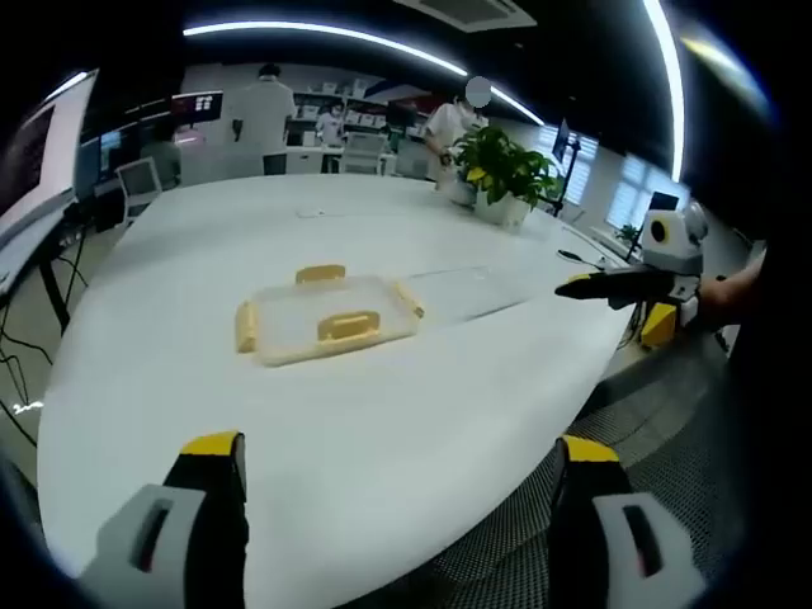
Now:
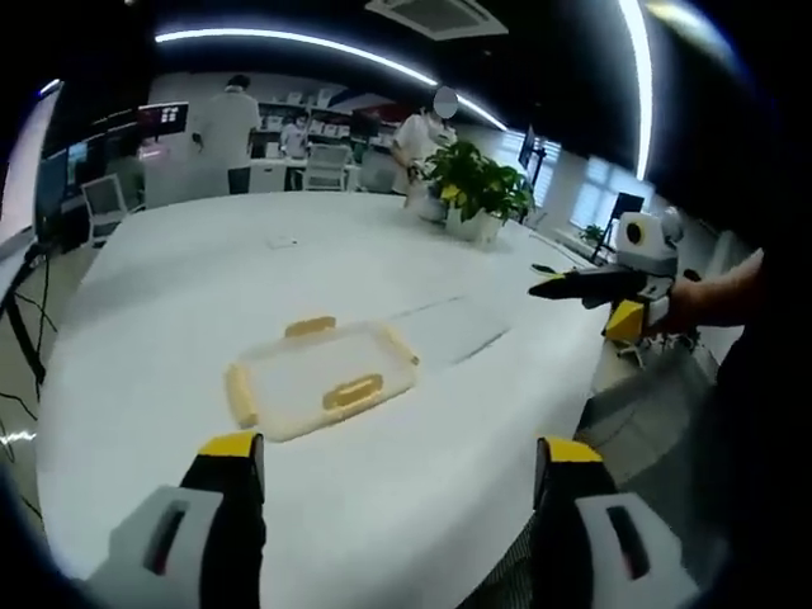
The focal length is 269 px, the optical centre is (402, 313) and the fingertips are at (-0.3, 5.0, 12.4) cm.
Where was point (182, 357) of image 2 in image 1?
[200, 298]
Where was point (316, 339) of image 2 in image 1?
[325, 287]
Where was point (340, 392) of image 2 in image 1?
[334, 322]
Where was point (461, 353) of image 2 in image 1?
[471, 312]
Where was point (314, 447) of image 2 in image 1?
[305, 374]
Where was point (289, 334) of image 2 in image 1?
[300, 279]
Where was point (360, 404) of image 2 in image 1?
[356, 340]
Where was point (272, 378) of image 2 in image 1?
[278, 315]
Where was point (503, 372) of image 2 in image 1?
[512, 336]
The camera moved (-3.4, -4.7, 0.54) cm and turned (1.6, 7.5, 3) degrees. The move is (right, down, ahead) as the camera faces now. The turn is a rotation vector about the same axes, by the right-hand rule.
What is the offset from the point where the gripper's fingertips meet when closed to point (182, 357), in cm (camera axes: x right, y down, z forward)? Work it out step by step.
Same point in image 1: (200, 298)
Lens distortion: too large to triangulate
Depth by eye: about 21.8 cm
Right of the camera: about -24.2 cm
Down from the camera: about 4.8 cm
From the fingertips = (right, down, depth) - fingertips = (-24.2, 4.8, 21.8) - (-0.3, 5.0, 12.4) = (-23.9, -0.2, 9.4) cm
Is that point where the fingertips would close? no
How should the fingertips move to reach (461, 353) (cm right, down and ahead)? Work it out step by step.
Same point in image 1: (471, 312)
Lens distortion: small
Corrected for the turn = (471, 312) rotated by (-1.6, -7.5, -3) degrees = (435, 317)
Disparity in y = 317 - 353 = -36 px
Pixels from centre = 317 - 313 = 4 px
Depth = (focal length * move down - pixels from centre * move ahead) / disparity = (269 * (-4.7) - 4 * 0.54) / (-36) = (-1264.3 - 2.16) / (-36) = -1266.46 / (-36) = 35.2 cm
Right of the camera: about 7.8 cm
Down from the camera: about 5.3 cm
From the fingertips = (right, down, depth) - fingertips = (7.8, 5.3, 35.2) - (-0.3, 5.0, 12.4) = (8.1, 0.3, 22.8) cm
Is that point where the fingertips would close? no
